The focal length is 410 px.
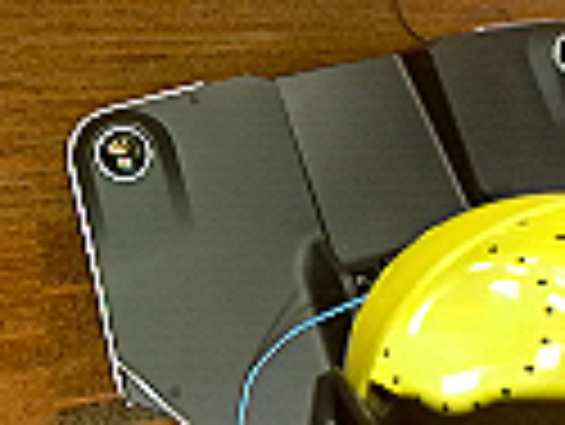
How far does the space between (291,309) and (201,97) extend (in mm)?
242

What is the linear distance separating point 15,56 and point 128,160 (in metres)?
0.415

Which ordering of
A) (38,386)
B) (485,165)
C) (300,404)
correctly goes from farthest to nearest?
1. (38,386)
2. (485,165)
3. (300,404)

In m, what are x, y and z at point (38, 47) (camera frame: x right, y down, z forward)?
(-0.396, -0.268, 0.654)

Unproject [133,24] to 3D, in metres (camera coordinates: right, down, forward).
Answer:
(-0.251, -0.316, 0.682)

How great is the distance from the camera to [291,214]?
42.5 centimetres

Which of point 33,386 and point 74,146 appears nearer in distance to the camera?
point 74,146

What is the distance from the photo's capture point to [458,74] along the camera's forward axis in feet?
1.624

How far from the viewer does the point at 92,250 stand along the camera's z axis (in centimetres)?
38.6

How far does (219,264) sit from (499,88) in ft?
1.288

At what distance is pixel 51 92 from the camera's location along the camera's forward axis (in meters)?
0.660

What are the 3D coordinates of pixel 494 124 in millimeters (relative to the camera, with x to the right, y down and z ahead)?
(251, -104, 493)

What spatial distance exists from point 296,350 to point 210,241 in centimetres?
13.5

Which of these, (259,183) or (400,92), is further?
(400,92)

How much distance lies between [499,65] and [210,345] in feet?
1.529

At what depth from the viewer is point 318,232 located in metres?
0.423

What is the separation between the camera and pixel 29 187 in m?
0.627

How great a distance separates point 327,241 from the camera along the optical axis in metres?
0.438

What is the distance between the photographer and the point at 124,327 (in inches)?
15.18

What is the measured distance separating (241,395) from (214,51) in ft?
1.779

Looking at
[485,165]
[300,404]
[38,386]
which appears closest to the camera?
[300,404]

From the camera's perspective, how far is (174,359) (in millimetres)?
386
